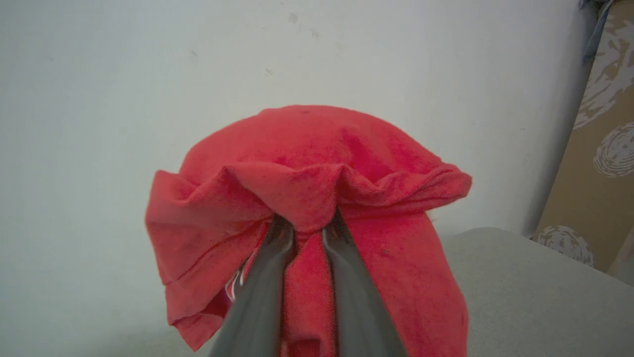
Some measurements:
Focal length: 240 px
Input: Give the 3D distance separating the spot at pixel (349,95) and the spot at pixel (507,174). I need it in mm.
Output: 682
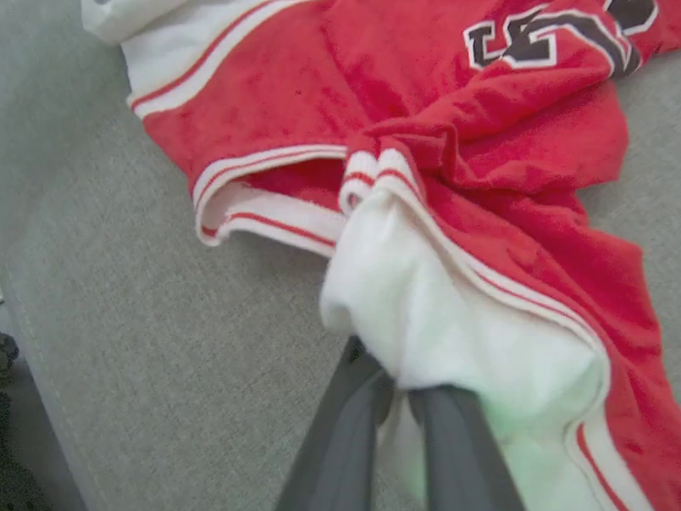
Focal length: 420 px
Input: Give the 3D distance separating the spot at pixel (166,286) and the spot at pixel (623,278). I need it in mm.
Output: 193
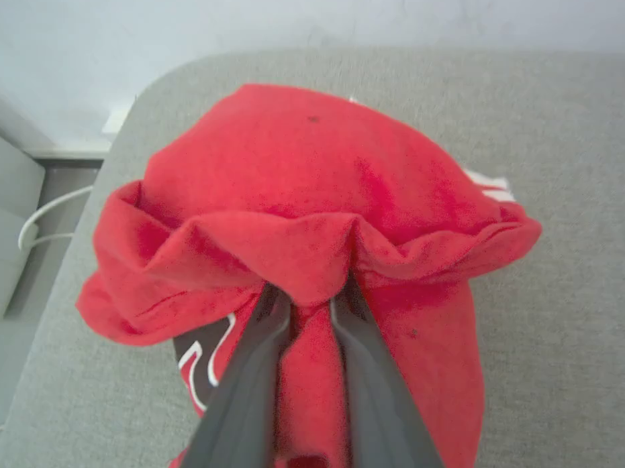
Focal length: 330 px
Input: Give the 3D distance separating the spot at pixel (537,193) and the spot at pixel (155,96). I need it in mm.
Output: 328
